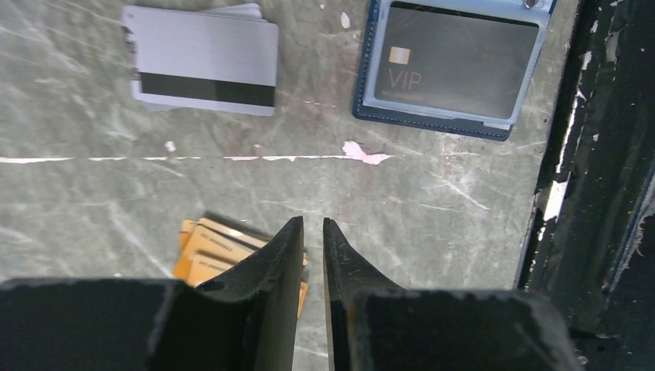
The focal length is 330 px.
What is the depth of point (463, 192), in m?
0.235
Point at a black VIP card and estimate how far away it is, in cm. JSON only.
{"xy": [456, 53], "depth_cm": 19.0}
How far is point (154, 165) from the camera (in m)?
0.237
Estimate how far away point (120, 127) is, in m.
0.227
